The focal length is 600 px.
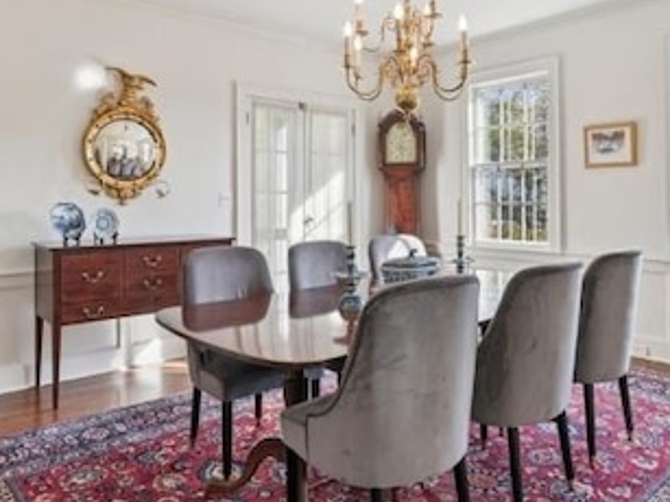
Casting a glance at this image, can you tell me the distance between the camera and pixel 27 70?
3835 millimetres

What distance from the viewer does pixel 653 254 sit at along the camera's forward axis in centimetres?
404

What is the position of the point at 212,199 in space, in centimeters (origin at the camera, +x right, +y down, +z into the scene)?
(-93, -41, 468)

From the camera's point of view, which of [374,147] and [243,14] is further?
[374,147]

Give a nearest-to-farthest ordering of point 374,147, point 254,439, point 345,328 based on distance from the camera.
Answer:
point 345,328 → point 254,439 → point 374,147

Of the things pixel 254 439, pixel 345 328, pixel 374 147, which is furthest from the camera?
pixel 374 147

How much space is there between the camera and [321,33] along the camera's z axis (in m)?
4.98

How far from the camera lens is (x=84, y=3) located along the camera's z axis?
4.00m

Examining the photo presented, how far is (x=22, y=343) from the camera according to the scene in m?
3.97

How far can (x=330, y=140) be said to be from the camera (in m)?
5.37

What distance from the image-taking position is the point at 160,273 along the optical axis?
3989 millimetres

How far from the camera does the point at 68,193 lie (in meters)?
4.06

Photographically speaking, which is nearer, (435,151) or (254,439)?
(254,439)

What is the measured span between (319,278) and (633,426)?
1.77 meters

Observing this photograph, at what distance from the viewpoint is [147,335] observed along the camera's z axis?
4.48 metres

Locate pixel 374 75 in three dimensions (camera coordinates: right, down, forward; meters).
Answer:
(0.39, -1.70, 5.66)

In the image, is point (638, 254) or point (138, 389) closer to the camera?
point (638, 254)

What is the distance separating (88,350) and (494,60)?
12.7 ft

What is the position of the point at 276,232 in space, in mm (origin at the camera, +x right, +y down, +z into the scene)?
(-481, -173, 5094)

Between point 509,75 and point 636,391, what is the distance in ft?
8.80

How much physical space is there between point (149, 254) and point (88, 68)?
4.35ft

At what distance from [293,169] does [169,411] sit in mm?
2394

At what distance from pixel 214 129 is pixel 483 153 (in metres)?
2.33
